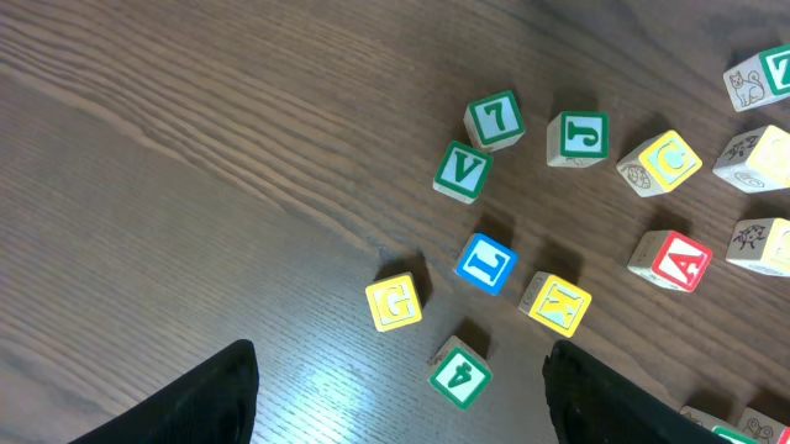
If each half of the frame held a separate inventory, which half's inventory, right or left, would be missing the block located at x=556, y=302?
left
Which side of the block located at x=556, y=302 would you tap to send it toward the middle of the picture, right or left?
right
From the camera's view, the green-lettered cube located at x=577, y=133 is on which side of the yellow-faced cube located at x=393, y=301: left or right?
right
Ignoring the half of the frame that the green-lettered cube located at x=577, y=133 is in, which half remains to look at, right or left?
left
